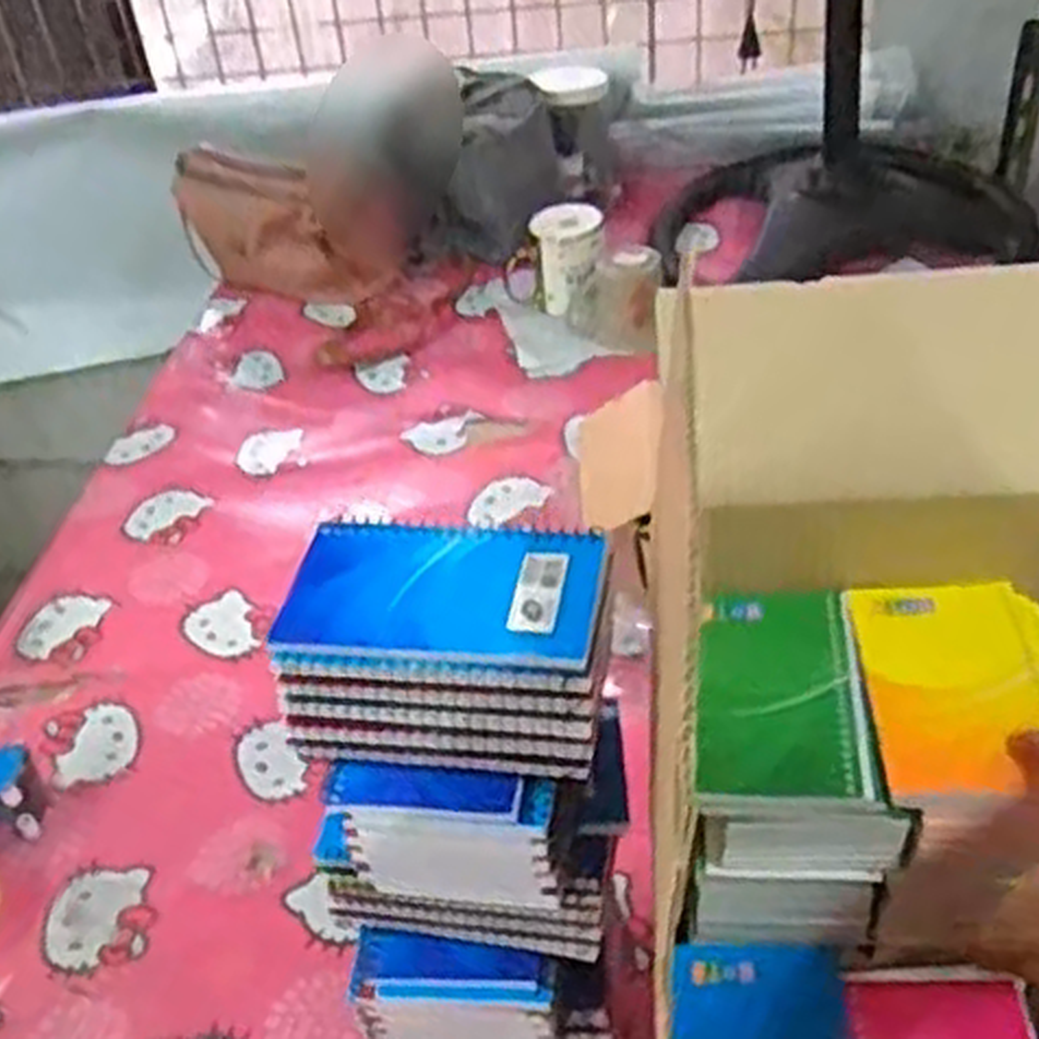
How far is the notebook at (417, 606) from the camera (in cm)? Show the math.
Opposite edges: (285, 597), (602, 615)
Physical size ~ 13.5 cm
Size in pixels = sqrt((602 - 285)**2 + (615 - 597)**2) = 318 px
Focal length ~ 1250 px
Distance from the camera = focal length * physical size / size in pixels = 1250 * 13.5 / 318 = 53.1 cm
